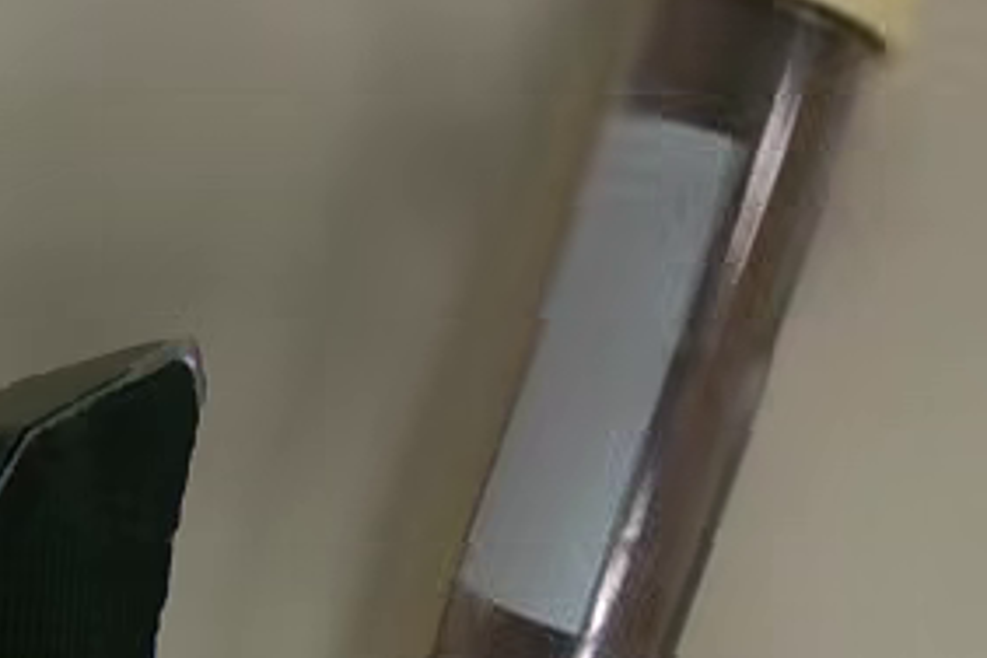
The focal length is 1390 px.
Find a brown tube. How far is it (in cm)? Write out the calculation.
Pixel: (778, 1)
Opposite edges: (539, 332), (758, 405)
Size in pixels = √((758 - 539)² + (405 - 332)²) = 231 px
Real size ≈ 2.6 cm
Distance from the camera = focal length · real size / size in pixels = 1390 · 2.6 / 231 = 15.6 cm
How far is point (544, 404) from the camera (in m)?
0.15
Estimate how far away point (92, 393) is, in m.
0.08
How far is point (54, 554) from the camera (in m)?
0.07
